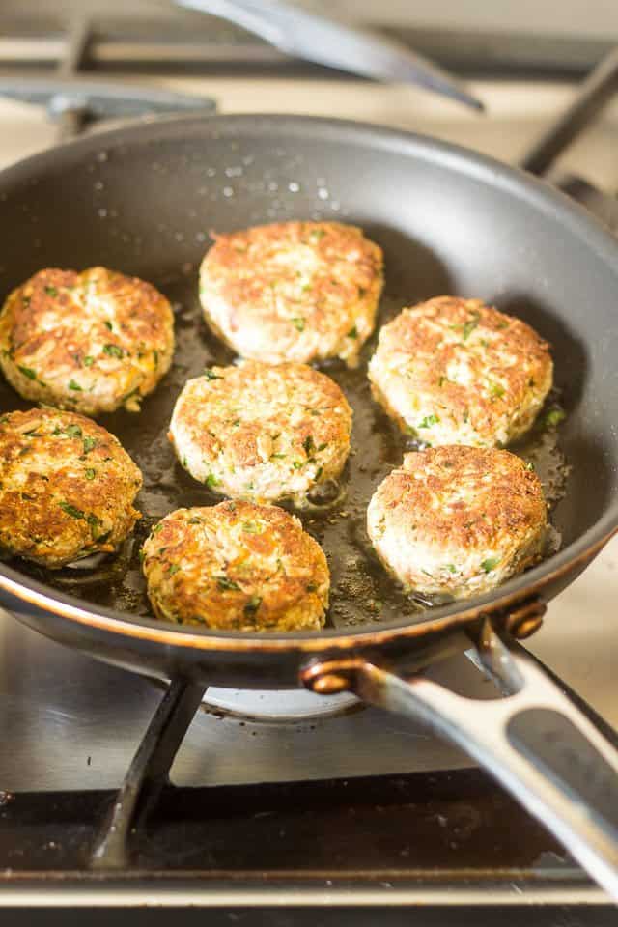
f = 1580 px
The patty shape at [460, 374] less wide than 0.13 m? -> yes
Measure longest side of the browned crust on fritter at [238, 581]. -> 0.066 m
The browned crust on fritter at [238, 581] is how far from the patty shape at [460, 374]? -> 0.141 m
